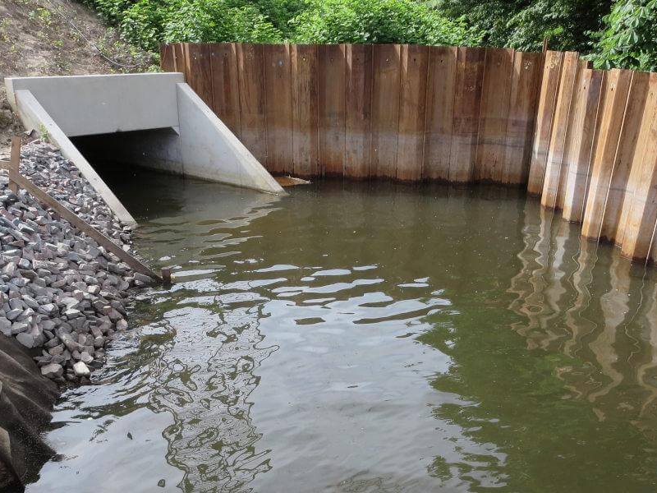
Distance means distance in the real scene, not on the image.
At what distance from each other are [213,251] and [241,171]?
3172 millimetres

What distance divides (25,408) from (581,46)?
13562 millimetres

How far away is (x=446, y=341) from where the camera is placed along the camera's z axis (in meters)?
5.88

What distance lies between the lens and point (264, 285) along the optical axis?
7117 mm

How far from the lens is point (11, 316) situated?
5.20 meters

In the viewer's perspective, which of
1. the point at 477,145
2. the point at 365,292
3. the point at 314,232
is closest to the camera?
the point at 365,292

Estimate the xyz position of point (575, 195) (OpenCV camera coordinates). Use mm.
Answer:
(3818, -782, 9168)

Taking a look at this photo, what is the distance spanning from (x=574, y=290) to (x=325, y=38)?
7.71 metres

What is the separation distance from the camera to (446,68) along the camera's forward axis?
1084 cm

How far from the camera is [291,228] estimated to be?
9.09 metres

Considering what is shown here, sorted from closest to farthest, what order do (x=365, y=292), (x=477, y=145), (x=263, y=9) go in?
(x=365, y=292) → (x=477, y=145) → (x=263, y=9)

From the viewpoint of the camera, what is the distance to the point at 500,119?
10.9m

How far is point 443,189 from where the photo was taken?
439 inches

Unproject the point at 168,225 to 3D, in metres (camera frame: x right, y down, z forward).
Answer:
(-2.40, -0.32, 9.22)

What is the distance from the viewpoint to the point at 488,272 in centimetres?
757

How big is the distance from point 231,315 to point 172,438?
2.01m

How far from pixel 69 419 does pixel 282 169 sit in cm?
801

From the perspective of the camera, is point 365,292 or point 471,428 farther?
point 365,292

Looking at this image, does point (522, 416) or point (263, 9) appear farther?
point (263, 9)

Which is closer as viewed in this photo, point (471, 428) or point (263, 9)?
point (471, 428)

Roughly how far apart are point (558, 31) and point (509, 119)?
4.00 metres

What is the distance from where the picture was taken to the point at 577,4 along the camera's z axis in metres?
13.1

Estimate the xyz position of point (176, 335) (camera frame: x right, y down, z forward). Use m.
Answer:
(-1.48, 0.87, 5.95)
